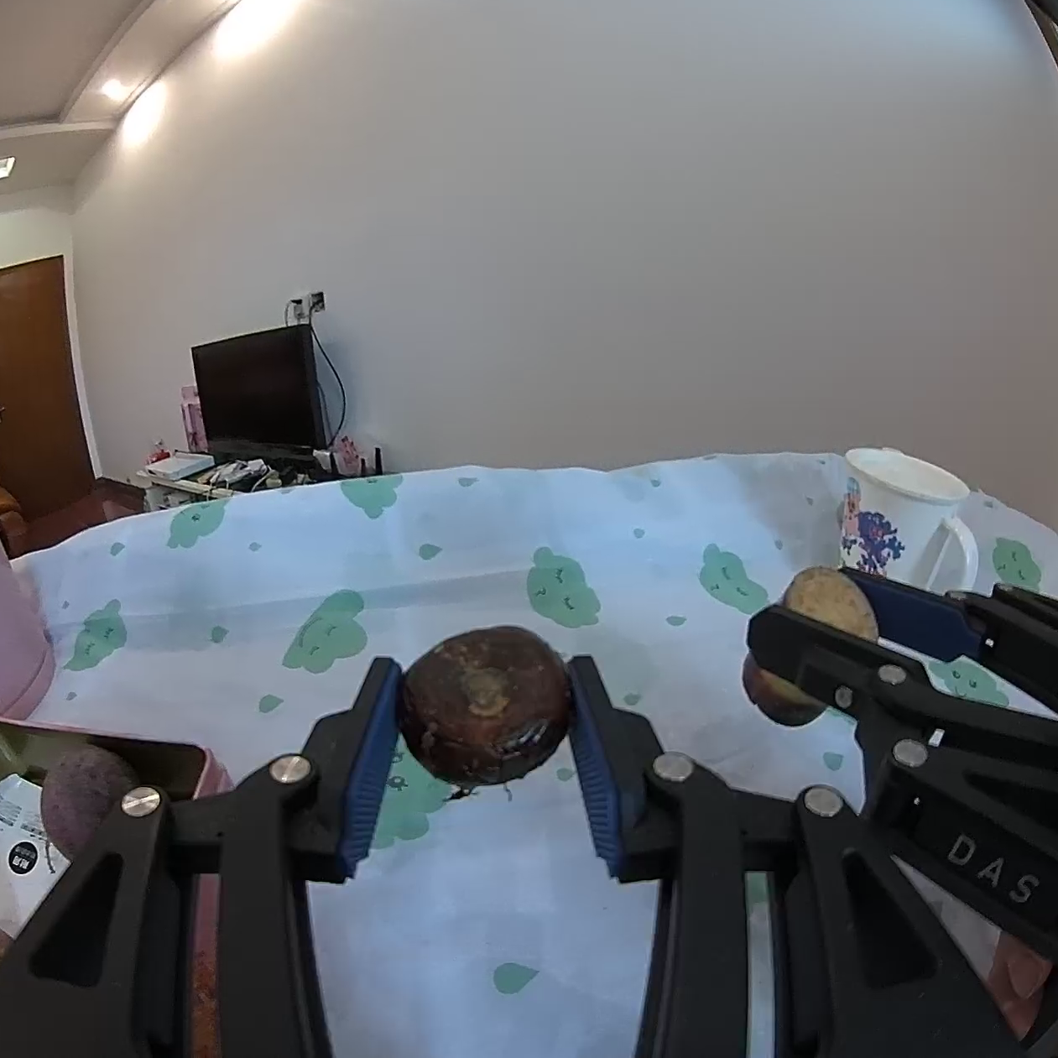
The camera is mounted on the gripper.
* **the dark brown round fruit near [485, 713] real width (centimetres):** 3.7
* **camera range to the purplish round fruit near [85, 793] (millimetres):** 122
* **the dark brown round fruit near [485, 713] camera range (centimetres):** 10.0
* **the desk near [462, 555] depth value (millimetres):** 333
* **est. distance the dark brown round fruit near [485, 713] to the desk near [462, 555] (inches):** 9.3
